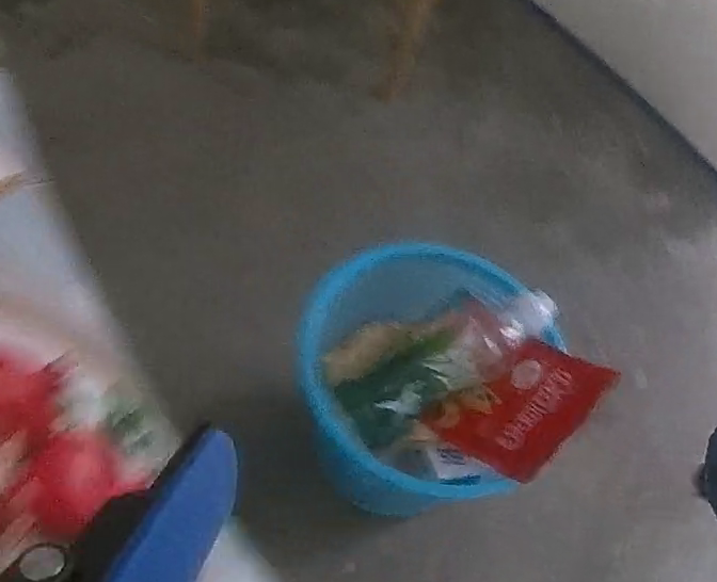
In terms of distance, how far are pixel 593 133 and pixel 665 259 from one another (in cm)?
29.6

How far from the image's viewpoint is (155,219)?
82.9 centimetres

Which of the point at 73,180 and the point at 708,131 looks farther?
the point at 708,131

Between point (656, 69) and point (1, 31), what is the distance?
4.177 ft

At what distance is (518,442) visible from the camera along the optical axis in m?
0.518

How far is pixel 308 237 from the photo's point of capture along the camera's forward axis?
864 millimetres

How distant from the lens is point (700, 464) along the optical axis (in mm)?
782

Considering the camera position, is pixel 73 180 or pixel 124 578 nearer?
pixel 124 578

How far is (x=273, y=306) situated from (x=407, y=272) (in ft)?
0.747

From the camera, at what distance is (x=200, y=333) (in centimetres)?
75.4

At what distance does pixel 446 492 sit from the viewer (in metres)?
0.486

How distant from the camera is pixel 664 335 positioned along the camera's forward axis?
2.955 feet

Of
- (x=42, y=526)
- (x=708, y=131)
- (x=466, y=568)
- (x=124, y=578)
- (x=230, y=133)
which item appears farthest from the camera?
(x=708, y=131)

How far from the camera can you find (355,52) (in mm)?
1115

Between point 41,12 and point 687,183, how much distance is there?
4.134 ft

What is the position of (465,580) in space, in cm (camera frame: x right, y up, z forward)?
(10.4, -31.0, 64.5)

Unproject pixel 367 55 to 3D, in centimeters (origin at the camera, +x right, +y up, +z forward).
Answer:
(0.8, 41.8, 112.0)
